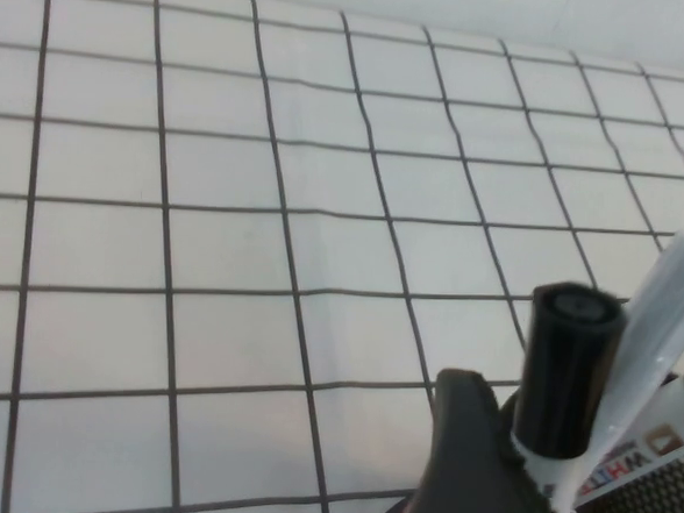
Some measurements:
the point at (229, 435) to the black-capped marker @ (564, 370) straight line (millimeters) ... 139
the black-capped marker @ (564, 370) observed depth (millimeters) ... 122
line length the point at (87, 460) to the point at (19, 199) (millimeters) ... 104
